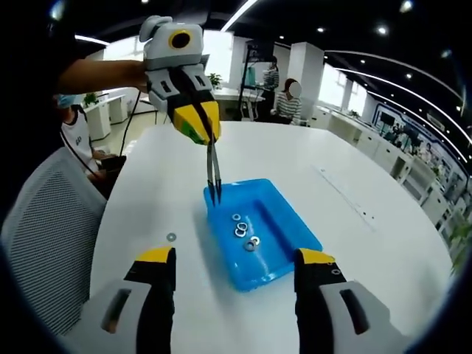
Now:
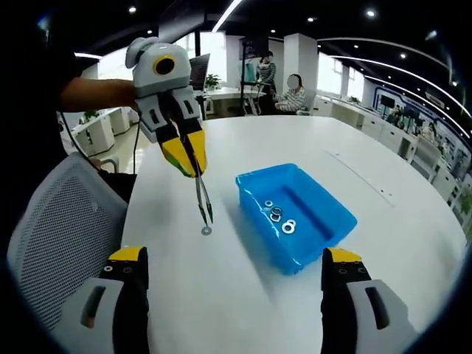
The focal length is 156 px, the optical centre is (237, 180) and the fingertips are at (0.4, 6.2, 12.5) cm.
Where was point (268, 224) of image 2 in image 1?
[230, 239]
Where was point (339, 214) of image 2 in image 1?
[305, 239]
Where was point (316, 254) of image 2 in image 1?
[275, 275]
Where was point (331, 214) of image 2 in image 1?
[297, 237]
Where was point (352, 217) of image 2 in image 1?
[318, 243]
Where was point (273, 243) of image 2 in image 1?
[231, 260]
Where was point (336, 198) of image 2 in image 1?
[304, 221]
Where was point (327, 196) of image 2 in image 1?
[295, 218]
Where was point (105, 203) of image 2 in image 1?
[86, 199]
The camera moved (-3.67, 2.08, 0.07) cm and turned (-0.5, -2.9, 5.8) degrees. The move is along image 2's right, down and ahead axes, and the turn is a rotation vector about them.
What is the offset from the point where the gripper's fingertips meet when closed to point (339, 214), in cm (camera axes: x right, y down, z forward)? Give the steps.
In image 1: (305, 239)
Lens distortion: too large to triangulate
Depth ~ 19.1 cm
Right of the camera ~ 15.2 cm
Down from the camera ~ 5.1 cm
From the fingertips = (right, down, depth) - fingertips = (15.2, 5.1, 19.1) - (0.4, 6.2, 12.5) = (14.8, -1.1, 6.6) cm
Would the fingertips close on that exact spot? no
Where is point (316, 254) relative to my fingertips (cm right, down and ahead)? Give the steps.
In image 1: (275, 275)
Lens distortion: too large to triangulate
Depth ~ 13.6 cm
Right of the camera ~ 8.4 cm
Down from the camera ~ 7.9 cm
From the fingertips = (right, down, depth) - fingertips = (8.4, 7.9, 13.6) - (0.4, 6.2, 12.5) = (8.0, 1.7, 1.1) cm
Would the fingertips close on that exact spot? no
